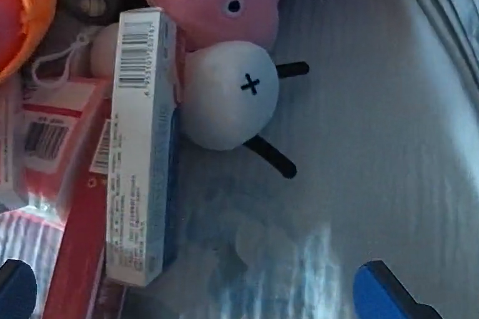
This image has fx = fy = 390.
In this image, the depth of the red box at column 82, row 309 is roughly 0.172 m.
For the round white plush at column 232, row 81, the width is 0.049 m.
